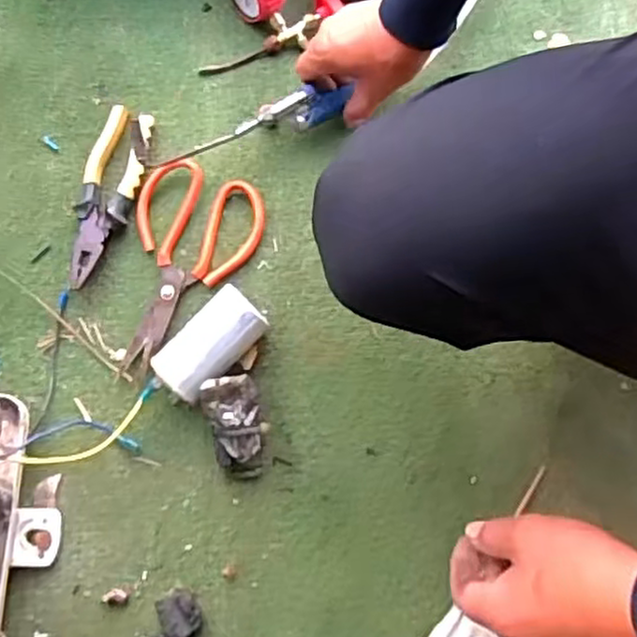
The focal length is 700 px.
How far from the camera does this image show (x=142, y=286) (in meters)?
0.630

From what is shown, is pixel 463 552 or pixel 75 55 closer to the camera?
pixel 463 552

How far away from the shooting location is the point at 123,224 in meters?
0.622

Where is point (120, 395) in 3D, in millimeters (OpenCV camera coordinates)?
(-173, 59, 621)

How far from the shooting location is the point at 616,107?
0.371 metres

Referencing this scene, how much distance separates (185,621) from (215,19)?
1.768ft

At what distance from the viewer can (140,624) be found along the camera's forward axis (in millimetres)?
611

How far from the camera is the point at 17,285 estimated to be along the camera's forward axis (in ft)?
2.048

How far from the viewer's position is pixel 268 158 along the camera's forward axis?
650mm

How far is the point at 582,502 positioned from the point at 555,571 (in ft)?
0.624

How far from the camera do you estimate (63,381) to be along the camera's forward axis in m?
0.625

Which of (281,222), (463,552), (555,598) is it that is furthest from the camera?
(281,222)

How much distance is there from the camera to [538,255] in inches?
15.05

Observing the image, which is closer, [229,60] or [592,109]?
[592,109]

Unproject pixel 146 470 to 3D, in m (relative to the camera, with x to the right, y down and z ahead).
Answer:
(-0.147, 0.118, 0.620)

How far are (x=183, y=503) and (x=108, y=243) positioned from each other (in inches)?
9.00

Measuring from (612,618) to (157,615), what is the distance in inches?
12.92

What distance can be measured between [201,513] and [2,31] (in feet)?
1.589

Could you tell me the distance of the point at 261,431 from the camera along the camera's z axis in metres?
0.593

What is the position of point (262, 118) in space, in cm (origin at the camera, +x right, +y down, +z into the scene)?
(-5.2, -18.4, 60.9)

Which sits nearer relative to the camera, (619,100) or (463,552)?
(619,100)

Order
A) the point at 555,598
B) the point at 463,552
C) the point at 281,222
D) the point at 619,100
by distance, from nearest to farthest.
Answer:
the point at 619,100 < the point at 555,598 < the point at 463,552 < the point at 281,222

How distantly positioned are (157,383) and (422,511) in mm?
247
